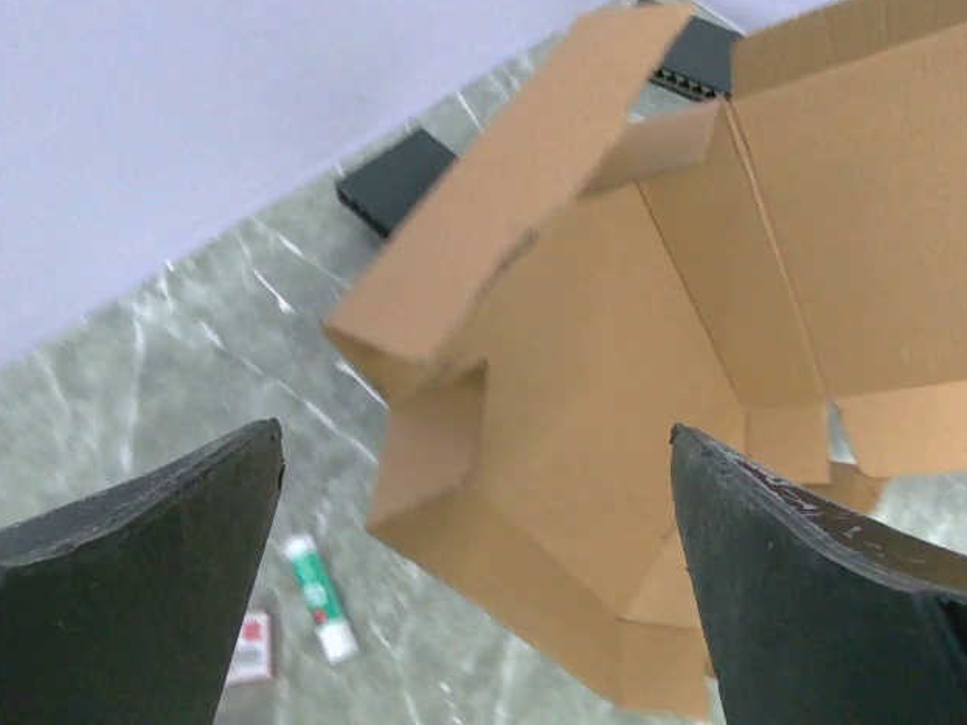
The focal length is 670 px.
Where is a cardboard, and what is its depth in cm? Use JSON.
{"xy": [862, 239], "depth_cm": 35.5}
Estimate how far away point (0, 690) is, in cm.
6.6
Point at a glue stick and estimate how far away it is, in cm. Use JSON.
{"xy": [298, 547], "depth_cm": 43.4}
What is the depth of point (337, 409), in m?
0.50
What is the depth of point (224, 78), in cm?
47.0
